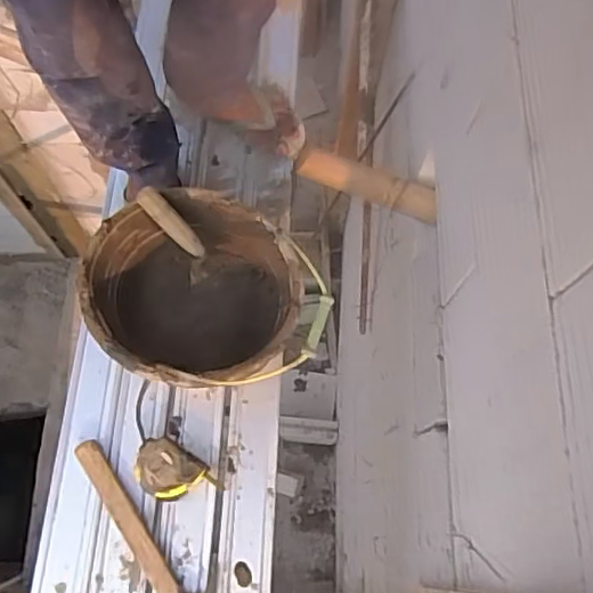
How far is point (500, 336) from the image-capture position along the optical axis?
71.0 centimetres

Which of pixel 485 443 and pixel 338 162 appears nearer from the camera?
pixel 485 443

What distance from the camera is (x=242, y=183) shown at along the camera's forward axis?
1.16 m

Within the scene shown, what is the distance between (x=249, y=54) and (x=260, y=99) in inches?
7.03

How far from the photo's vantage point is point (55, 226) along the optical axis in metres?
2.78

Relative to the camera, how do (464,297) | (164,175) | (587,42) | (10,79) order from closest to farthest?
1. (587,42)
2. (464,297)
3. (164,175)
4. (10,79)

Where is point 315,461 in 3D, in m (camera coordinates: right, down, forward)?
(0.078, 0.698, 2.916)

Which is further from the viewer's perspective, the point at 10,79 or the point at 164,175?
the point at 10,79

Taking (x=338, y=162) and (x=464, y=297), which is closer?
(x=464, y=297)

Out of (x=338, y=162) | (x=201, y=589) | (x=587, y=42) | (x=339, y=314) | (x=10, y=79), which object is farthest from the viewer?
(x=339, y=314)

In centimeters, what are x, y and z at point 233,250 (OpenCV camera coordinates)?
(-9.8, -7.3, 99.6)

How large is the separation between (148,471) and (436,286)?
0.50m

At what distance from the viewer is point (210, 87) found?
106.0 centimetres

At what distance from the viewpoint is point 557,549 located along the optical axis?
0.55 meters

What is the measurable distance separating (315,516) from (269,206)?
202.6cm

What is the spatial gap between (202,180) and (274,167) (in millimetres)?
132

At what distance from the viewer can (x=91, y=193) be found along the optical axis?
8.165 ft

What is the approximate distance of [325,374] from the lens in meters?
2.96

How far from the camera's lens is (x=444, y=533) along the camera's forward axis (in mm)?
938

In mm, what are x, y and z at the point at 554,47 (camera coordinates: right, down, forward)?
(230, -223, 569)

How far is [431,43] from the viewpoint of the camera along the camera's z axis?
1.12 meters

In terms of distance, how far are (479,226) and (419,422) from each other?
0.42 metres

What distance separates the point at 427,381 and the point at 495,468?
0.34 m
